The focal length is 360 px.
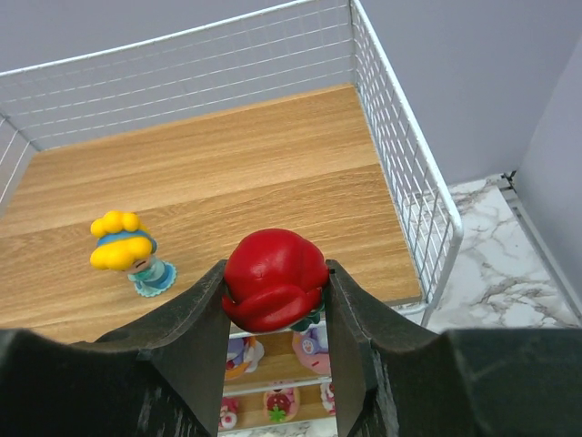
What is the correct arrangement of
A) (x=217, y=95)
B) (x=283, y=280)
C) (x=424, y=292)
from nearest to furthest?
1. (x=283, y=280)
2. (x=424, y=292)
3. (x=217, y=95)

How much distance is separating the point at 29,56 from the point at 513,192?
79.9 cm

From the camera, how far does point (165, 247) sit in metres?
0.229

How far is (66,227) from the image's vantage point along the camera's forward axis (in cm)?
25.6

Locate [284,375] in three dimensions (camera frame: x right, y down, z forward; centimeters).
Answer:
(-0.9, 14.3, 32.7)

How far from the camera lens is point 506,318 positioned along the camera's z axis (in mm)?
552

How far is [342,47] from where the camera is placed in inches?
10.60

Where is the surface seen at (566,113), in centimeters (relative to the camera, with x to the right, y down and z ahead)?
(41.1, -16.1, 53.2)

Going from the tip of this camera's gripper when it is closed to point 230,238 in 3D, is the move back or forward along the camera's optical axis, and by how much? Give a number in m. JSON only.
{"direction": "forward", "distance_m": 0.074}

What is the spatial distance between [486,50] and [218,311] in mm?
538

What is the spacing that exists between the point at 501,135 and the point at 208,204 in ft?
1.915

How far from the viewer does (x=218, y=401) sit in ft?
0.337

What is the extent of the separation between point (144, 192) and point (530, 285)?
598 mm

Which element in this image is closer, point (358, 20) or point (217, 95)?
point (358, 20)

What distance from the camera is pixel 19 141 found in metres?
0.306

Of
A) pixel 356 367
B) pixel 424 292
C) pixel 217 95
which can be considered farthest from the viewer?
pixel 217 95

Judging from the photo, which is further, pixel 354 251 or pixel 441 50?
pixel 441 50

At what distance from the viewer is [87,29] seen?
15.63 inches

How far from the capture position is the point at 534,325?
0.539 metres

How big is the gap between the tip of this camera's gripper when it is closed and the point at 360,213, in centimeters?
8.4

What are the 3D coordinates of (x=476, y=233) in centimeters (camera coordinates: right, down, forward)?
(33.0, 2.4, 64.1)

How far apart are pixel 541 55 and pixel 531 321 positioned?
0.390 meters

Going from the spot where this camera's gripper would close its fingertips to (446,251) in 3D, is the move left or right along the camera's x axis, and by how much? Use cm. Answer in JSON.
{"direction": "right", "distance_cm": 6.6}

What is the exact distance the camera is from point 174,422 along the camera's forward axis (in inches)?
2.74

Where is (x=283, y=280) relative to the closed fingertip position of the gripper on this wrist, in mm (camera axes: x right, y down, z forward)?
(3, -1, -41)

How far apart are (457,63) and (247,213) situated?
0.427 metres

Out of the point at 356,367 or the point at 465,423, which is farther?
the point at 356,367
